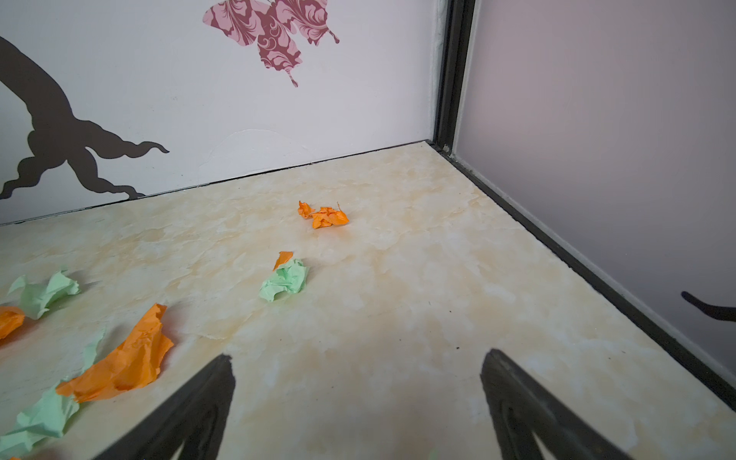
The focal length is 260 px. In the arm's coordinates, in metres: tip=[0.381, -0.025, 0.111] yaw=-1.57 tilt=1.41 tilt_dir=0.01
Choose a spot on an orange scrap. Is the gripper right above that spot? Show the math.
Orange scrap: pixel (128, 368)
Where the gripper would land: (370, 454)
Error right in the image ≈ -0.170 m
Error up in the image ≈ 0.046 m
Image right, in the arm's axes = (cos(yaw), sin(yaw)) = (cos(-1.57), sin(-1.57)) = (0.001, -1.000)
Image up, in the arm's axes = (-sin(yaw), cos(yaw)) = (1.000, 0.001)
Move = error right * image right + error up * image up = -0.170 * (0.001, -1.000) + 0.046 * (1.000, 0.001) = (0.046, 0.170) m
Target = tip + move = (0.381, -0.025) + (0.046, 0.170) = (0.427, 0.145) m
Distance to move = sqrt(0.046^2 + 0.170^2) = 0.176 m
Lined up (within 0.02 m)? 0.176 >= 0.02, so no
